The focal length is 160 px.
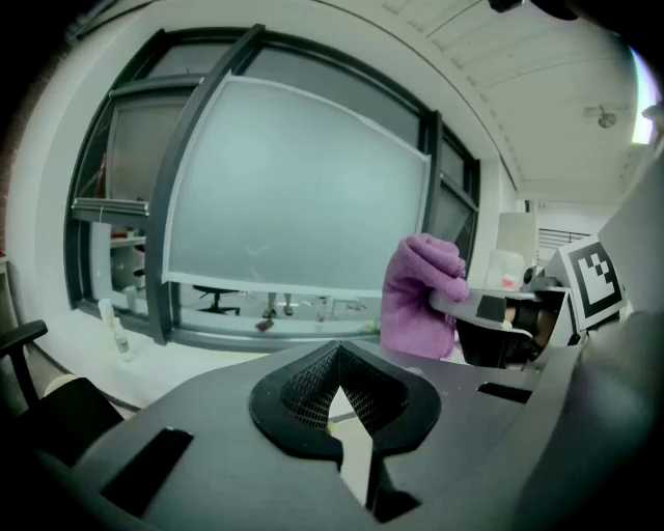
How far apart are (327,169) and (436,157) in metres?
0.967

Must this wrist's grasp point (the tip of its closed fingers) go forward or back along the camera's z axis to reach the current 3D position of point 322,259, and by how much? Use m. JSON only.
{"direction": "forward", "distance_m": 0.824}

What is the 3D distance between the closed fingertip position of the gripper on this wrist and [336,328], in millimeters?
1186

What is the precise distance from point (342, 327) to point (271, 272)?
2.430 ft

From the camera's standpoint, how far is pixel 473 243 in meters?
1.426

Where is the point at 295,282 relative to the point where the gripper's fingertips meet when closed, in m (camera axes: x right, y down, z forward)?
(-0.238, 0.051, 0.788)

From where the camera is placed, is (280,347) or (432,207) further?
(432,207)

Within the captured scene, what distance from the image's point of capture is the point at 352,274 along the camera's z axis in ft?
3.365

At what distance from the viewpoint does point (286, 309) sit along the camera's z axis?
1.043 meters

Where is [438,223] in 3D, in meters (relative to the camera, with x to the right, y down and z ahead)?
(0.952, -0.380, 1.259)

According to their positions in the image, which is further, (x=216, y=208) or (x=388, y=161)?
(x=388, y=161)

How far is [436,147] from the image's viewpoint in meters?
1.013

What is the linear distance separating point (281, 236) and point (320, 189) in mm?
354

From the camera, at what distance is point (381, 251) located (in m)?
1.081

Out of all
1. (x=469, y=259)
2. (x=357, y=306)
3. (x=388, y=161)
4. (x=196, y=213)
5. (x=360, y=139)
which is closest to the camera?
(x=196, y=213)

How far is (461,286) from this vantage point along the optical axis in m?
0.103

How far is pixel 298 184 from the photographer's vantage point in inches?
31.71

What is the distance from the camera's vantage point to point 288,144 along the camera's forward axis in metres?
0.740

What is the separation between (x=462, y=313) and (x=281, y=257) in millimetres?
846

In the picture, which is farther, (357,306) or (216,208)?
(357,306)

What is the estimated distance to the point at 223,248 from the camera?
0.728 metres

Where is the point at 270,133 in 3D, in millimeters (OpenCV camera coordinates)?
(-359, -739, 689)

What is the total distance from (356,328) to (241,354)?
0.886 m

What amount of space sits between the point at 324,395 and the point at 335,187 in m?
0.971

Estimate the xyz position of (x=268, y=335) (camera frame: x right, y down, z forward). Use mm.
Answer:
(-450, 482, 967)

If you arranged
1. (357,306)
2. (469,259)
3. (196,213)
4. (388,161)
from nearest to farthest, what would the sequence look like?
(196,213) < (388,161) < (357,306) < (469,259)

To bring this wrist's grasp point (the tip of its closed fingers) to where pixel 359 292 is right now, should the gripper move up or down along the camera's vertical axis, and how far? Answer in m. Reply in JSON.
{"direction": "down", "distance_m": 0.144}
